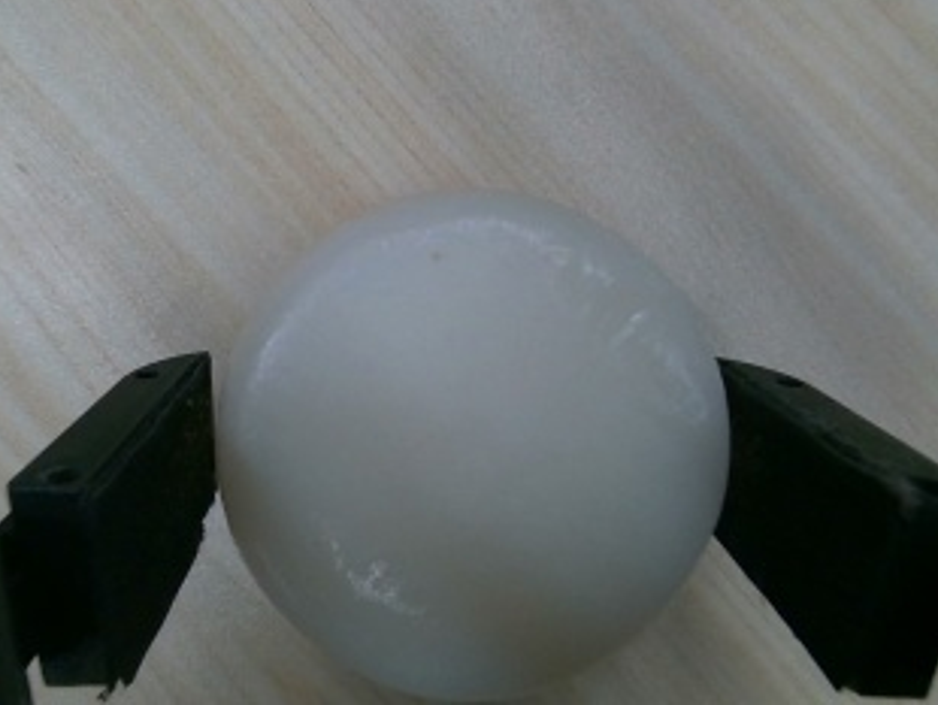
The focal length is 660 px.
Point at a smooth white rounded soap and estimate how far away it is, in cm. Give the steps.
Pixel: (473, 425)
Edge pixels: (295, 621), (652, 264)
Apparent span = sqrt((652 - 295)^2 + (621 - 264)^2) = 505 px
Actual span ≈ 5.8 cm
Depth = focal length * actual span / apparent span = 660 * 5.8 / 505 = 7.6 cm
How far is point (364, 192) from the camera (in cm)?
10.9
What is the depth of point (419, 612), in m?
0.072
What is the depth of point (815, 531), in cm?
7.3
